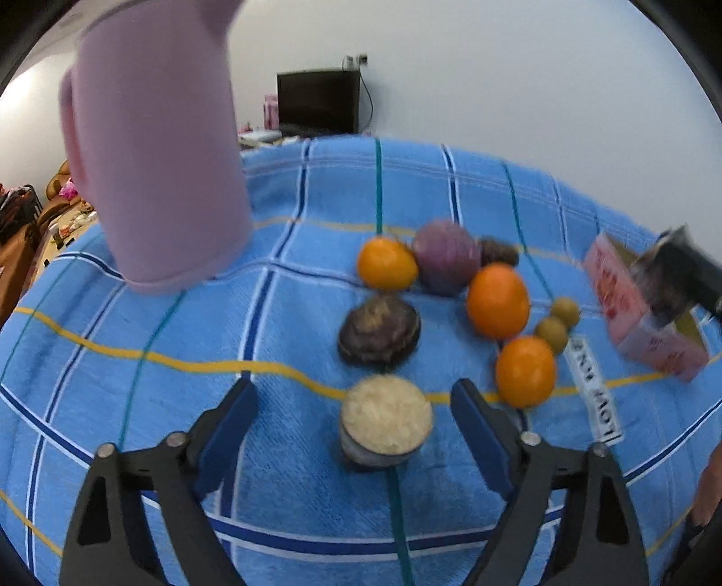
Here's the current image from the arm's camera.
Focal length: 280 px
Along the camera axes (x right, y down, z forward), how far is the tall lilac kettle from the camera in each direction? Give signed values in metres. (-0.117, -0.088, 0.127)
